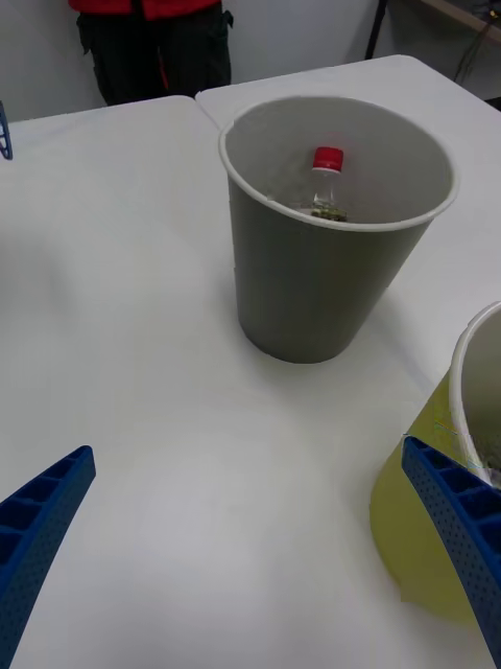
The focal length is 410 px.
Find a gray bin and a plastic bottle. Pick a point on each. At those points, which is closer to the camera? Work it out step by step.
Gray bin: pixel (313, 272), depth ≈ 34.5 cm
Plastic bottle: pixel (327, 185), depth ≈ 44.1 cm
Compare the depths: 34.5 < 44.1
Closer: gray bin
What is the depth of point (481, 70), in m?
2.106
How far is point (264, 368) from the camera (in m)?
0.488
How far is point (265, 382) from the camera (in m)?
0.478
